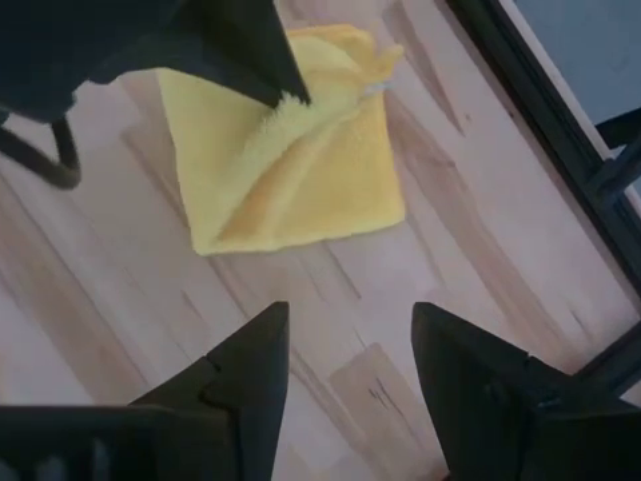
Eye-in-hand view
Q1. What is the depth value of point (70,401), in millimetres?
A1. Looks like 274 millimetres.

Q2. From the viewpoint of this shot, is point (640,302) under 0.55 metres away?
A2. yes

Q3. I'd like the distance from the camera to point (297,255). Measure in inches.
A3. 11.7 inches, roughly.

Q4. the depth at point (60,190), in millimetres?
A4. Roughly 280 millimetres from the viewpoint.

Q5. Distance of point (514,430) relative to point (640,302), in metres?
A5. 0.341 metres

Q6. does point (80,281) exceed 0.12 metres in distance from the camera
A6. yes

